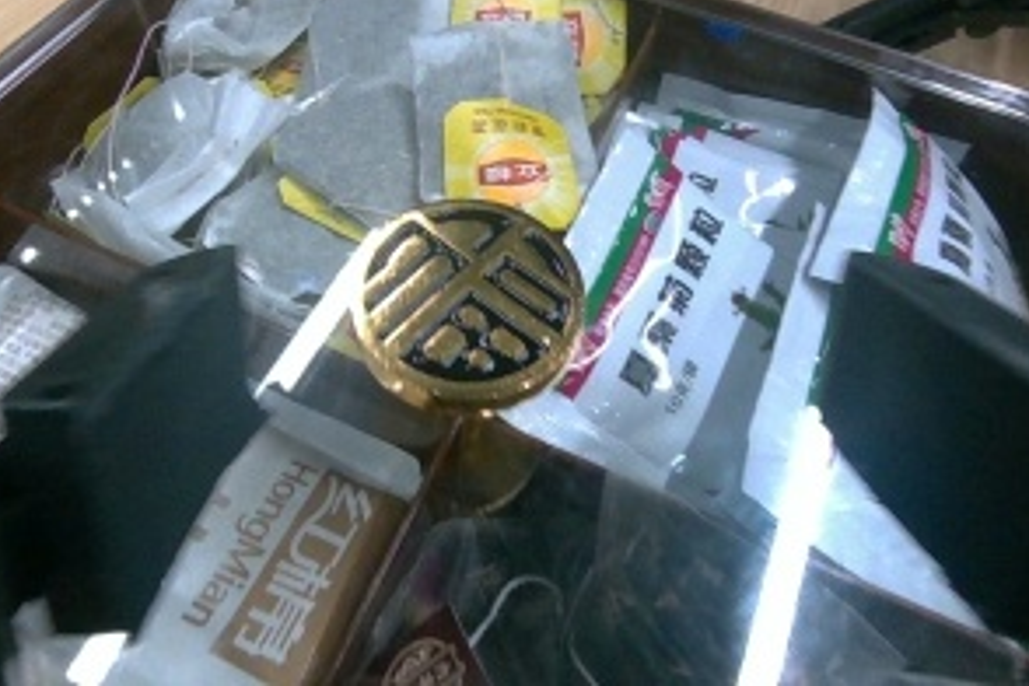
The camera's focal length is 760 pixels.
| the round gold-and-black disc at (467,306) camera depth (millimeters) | 103 |
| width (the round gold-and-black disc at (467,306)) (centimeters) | 3.0 |
